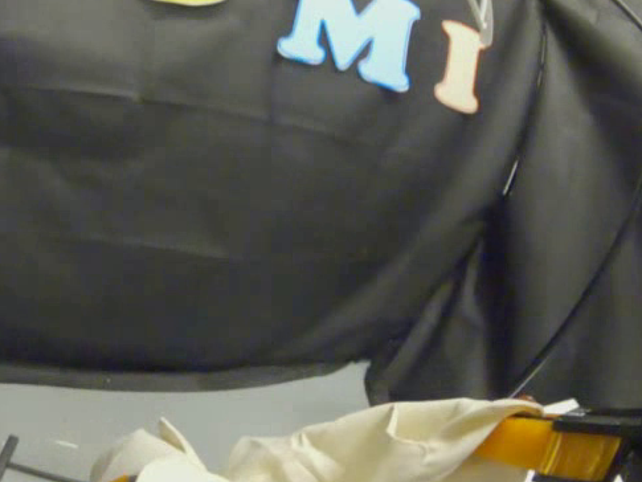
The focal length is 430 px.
Identify whichever of the spot at pixel <98, 352> and the spot at pixel <29, 223> lies farther from the camera. The spot at pixel <98, 352>.
What's the depth to the spot at pixel <318, 387>? 134.7cm.
Check which of the spot at pixel <9, 470> and the spot at pixel <155, 380> is farther from the camera. The spot at pixel <155, 380>.
Depth difference? the spot at pixel <227, 272> vs. the spot at pixel <281, 12>. 21.1cm.
